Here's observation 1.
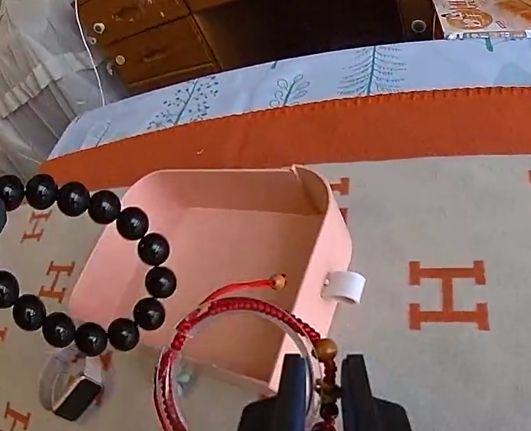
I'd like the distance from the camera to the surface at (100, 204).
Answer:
17.5 cm
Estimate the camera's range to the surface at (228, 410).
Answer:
23.4 cm
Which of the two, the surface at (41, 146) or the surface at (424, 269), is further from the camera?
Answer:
the surface at (41, 146)
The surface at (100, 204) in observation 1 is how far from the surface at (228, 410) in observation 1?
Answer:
14.4 cm
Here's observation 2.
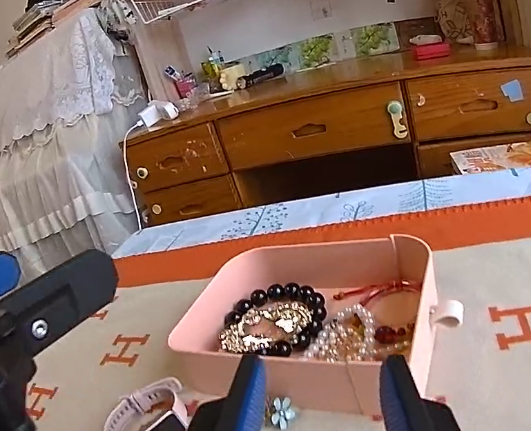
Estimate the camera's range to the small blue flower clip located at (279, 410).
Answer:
24.5 cm
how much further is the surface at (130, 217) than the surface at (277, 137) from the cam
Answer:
30.1 cm
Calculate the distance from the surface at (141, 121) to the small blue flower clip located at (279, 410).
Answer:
118.9 cm
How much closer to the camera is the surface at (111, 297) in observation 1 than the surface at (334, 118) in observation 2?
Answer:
69.5 cm
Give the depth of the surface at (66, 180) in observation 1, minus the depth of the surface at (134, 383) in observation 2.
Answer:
15.3 cm
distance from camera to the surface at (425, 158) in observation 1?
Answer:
28.8 cm
